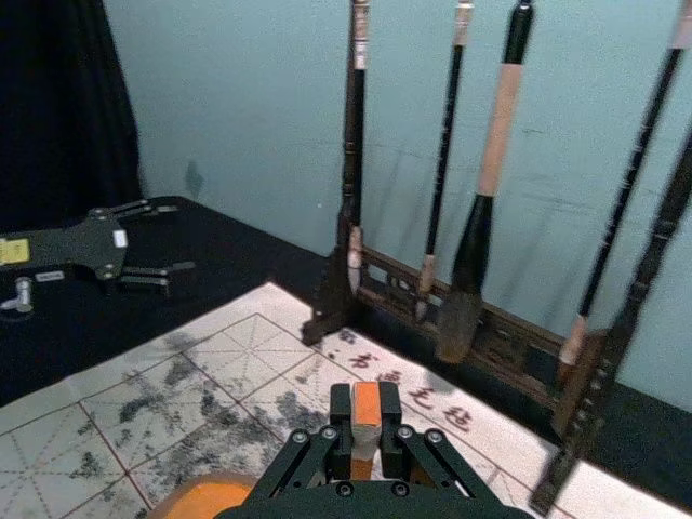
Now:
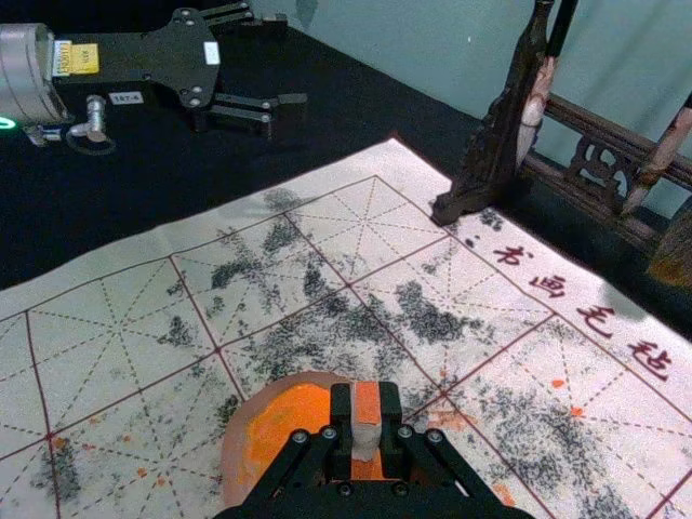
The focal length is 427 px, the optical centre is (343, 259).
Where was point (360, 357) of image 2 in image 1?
[250, 457]
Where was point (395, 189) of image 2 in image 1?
[272, 322]
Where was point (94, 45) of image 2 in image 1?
[25, 240]
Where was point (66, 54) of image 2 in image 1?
[1, 249]
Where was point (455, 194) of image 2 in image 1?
[316, 320]
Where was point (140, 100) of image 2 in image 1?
[61, 276]
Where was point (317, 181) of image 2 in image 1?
[209, 322]
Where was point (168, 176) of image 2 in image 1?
[74, 333]
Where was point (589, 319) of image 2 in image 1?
[417, 398]
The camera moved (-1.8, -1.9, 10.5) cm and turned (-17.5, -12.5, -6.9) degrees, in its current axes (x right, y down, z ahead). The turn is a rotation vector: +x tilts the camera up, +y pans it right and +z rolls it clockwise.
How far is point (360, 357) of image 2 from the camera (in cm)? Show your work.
Same point in image 1: (250, 457)
Lens distortion: small
With the camera's turn undone = (250, 457) rotated by (17.5, 12.5, 6.9) degrees = (336, 306)
Disparity in y = 306 - 357 = -51 px
Pixels from centre = 306 - 259 = 47 px
Depth = (focal length * move down - pixels from centre * move ahead) / disparity = (427 * (-1.9) - 47 * 10.5) / (-51) = (-811.3 - 493.5) / (-51) = -1304.8 / (-51) = 25.6 cm
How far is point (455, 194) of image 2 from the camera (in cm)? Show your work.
Same point in image 1: (316, 320)
Lens distortion: small
With the camera's turn undone = (316, 320) rotated by (17.5, 12.5, 6.9) degrees = (411, 190)
Disparity in x = 411 - 455 = -44 px
Pixels from centre = 411 - 343 = 68 px
Depth = (focal length * move right - pixels from centre * move ahead) / disparity = (427 * (-1.8) - 68 * 10.5) / (-44) = (-768.6 - 714) / (-44) = -1482.6 / (-44) = 33.7 cm
